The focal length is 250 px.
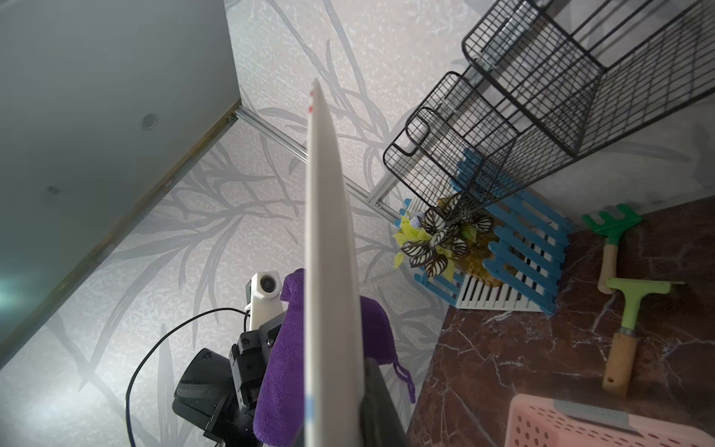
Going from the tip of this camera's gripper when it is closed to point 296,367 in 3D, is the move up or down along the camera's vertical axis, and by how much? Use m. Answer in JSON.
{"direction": "down", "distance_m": 0.063}

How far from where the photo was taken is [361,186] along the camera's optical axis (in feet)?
2.91

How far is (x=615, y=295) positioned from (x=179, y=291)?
971 mm

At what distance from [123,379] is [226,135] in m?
0.71

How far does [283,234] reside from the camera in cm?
82.4

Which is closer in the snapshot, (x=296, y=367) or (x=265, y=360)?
(x=296, y=367)

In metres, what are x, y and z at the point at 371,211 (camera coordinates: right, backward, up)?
(0.081, -0.916, 0.048)

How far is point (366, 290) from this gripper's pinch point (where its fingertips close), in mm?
761

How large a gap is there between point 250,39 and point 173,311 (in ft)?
2.31

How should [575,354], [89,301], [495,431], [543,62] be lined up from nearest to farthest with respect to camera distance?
[543,62] → [575,354] → [495,431] → [89,301]

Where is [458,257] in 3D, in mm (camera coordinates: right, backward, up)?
(228, -526, -63)

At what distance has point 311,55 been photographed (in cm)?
58.2

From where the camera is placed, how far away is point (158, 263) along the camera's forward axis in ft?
2.35

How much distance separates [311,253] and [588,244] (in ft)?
2.14

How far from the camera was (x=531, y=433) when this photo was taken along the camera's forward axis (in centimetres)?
37.7

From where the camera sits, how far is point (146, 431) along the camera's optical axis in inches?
24.23

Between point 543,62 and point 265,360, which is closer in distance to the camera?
point 265,360

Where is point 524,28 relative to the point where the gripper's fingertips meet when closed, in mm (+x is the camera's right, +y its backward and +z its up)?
(231, -242, 297)

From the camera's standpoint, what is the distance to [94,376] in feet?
2.03

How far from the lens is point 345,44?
52.4 cm

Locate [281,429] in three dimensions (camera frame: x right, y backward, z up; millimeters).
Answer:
(-16, -58, -44)

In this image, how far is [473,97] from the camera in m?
0.43

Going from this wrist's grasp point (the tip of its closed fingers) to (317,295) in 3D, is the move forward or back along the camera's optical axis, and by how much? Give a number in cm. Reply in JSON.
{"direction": "back", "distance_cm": 2.9}

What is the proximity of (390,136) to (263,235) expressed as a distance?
19.00 inches

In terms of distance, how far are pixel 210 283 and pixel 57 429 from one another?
16.42 inches

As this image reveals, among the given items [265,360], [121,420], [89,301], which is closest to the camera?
[265,360]

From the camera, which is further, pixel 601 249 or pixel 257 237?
pixel 257 237
